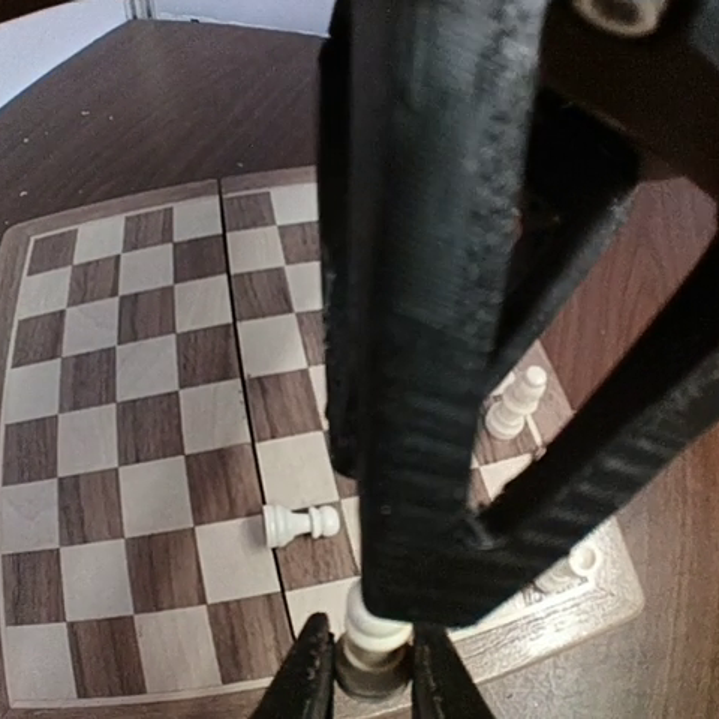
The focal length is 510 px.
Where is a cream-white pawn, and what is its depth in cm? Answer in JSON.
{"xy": [286, 525], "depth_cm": 17.3}
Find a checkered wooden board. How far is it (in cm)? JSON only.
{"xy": [164, 396], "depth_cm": 20.8}
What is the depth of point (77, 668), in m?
0.147
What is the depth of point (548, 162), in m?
0.085
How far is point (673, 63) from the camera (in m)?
0.031
